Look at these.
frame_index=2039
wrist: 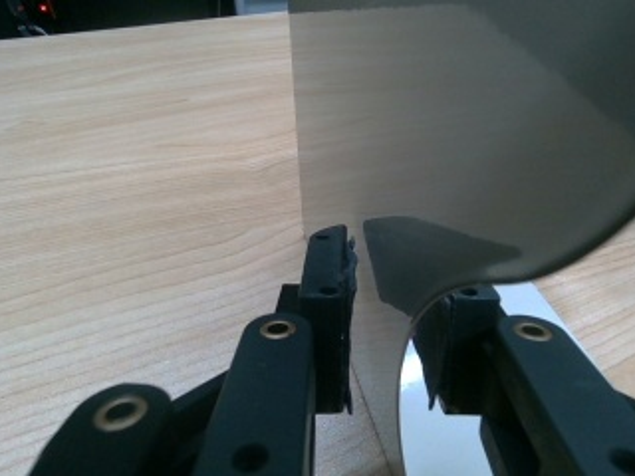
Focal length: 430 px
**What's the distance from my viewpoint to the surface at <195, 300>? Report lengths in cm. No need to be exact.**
18 centimetres

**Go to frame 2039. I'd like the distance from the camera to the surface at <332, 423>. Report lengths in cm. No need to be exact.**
14 centimetres

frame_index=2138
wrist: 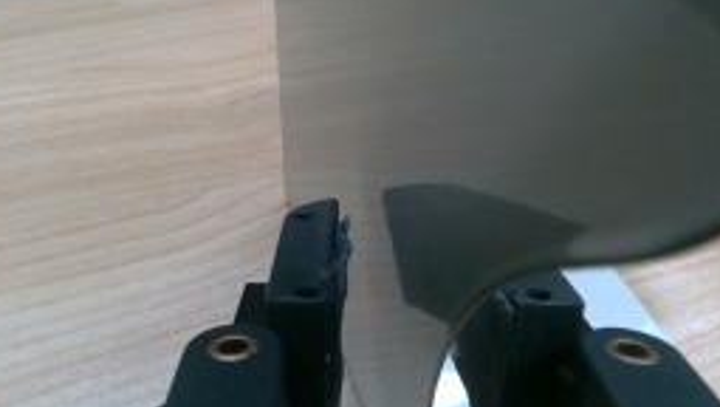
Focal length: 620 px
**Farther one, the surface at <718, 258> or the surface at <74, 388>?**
The surface at <718, 258>

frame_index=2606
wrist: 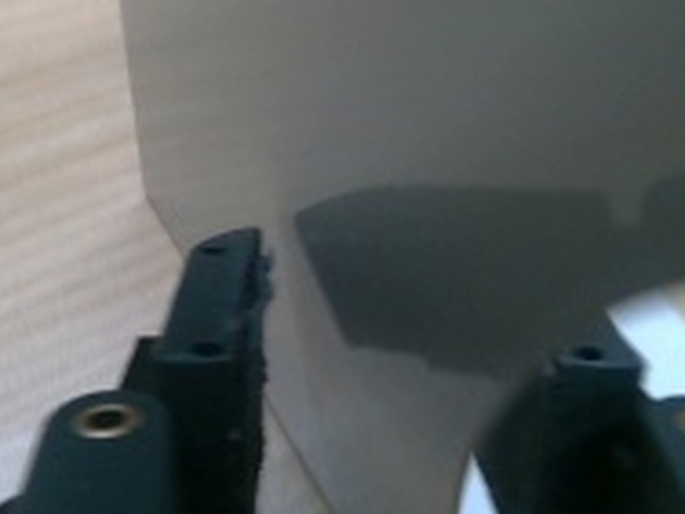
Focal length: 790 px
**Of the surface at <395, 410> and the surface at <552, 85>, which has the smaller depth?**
The surface at <552, 85>

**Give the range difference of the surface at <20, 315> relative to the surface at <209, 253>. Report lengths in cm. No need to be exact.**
6 centimetres

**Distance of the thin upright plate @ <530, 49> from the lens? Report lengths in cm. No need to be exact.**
6 centimetres

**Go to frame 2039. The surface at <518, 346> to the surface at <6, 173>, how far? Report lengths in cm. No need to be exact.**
28 centimetres

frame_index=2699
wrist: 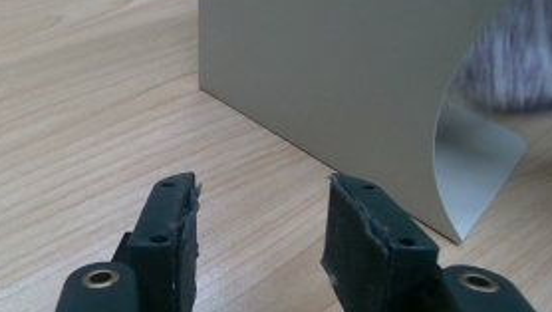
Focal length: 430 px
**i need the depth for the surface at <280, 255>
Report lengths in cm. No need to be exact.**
15 centimetres

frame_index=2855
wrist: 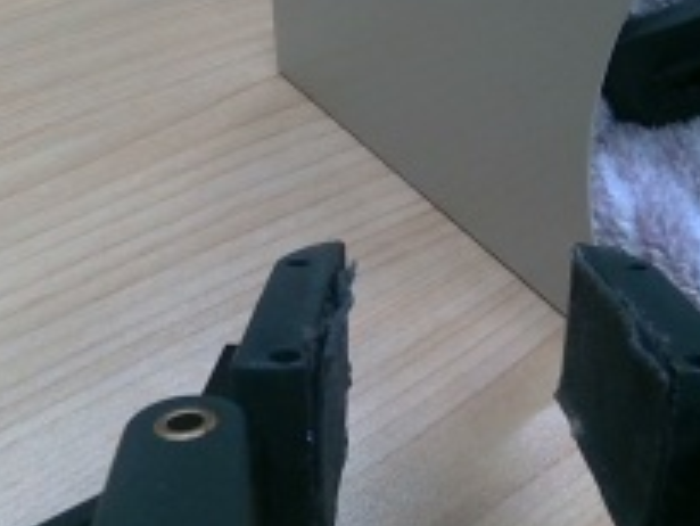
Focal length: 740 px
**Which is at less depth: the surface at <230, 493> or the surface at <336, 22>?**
The surface at <230, 493>

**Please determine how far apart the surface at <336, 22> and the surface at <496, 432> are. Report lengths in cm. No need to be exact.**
11 centimetres

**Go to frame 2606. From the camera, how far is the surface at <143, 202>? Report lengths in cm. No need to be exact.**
18 centimetres

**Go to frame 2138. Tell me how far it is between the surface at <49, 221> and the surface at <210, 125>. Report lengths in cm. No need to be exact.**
7 centimetres

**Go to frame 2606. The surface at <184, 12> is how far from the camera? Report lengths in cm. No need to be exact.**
12 centimetres

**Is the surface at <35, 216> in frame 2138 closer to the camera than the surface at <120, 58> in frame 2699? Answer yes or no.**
Yes

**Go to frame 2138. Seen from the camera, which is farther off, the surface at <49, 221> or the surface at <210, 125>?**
The surface at <210, 125>

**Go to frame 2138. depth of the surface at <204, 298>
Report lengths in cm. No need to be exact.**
17 centimetres

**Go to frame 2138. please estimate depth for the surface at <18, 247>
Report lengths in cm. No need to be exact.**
18 centimetres

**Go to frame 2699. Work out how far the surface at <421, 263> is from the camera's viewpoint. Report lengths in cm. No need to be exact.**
7 centimetres

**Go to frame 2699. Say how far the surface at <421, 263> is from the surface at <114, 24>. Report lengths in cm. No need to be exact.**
24 centimetres

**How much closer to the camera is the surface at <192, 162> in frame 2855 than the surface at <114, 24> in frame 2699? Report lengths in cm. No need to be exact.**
6 centimetres

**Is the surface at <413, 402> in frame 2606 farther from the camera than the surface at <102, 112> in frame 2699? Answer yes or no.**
No

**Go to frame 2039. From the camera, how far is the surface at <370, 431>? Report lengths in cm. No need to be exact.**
13 centimetres

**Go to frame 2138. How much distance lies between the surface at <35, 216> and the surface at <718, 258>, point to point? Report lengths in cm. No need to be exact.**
21 centimetres

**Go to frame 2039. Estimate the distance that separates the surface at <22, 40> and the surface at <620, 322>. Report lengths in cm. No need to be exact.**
49 centimetres

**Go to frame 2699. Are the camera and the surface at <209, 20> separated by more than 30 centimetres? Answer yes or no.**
No

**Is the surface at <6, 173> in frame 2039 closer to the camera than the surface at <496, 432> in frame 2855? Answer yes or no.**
No

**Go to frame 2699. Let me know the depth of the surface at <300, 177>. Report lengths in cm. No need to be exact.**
18 centimetres

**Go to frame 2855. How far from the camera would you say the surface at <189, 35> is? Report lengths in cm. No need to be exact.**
23 centimetres

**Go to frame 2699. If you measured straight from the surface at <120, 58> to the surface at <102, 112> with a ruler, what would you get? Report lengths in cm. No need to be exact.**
5 centimetres

